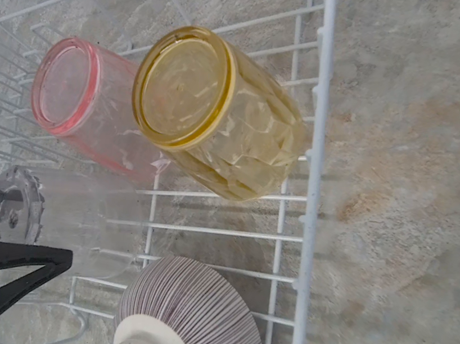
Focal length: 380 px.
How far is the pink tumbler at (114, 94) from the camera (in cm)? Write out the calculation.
True span ≈ 6.9 cm
Edge pixels: (81, 152), (133, 62)
Span in pixels = √((133 − 81)² + (152 − 62)²) = 104 px
Depth = focal length × true span ÷ span in pixels = 380 × 6.9 ÷ 104 = 25.2 cm
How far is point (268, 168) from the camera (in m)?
0.233
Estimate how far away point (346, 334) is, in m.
0.243
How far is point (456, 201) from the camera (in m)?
0.222
